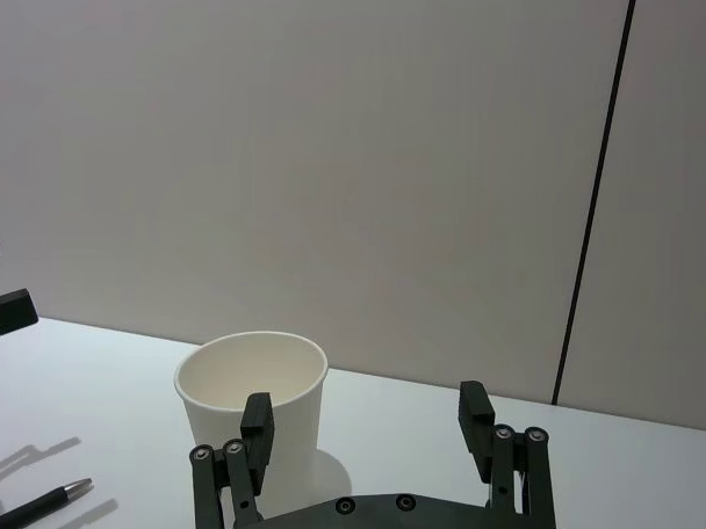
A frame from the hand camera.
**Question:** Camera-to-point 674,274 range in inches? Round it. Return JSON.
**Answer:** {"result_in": 14}

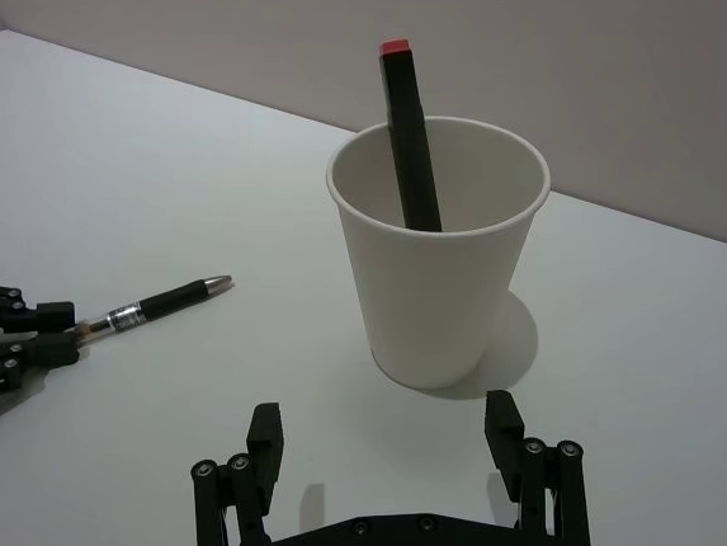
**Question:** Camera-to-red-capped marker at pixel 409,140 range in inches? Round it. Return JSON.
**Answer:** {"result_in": 8}

